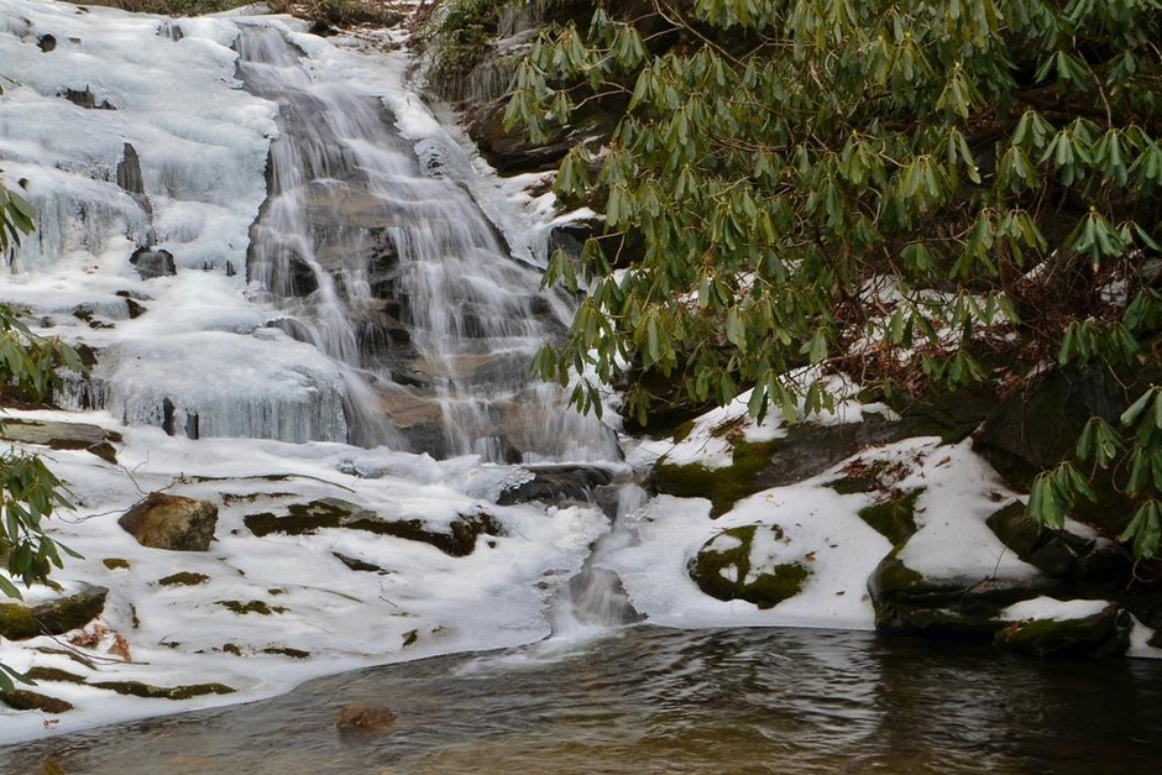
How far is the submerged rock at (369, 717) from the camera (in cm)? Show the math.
Edge pixels: (335, 718), (395, 718)
Physical size ≈ 31.4 cm
Apparent size = 395 - 335 = 60 px
Focal length ≈ 1170 px
Distance = focal length × physical size / apparent size = 1170 × 31.4 / 60 = 612.3 cm
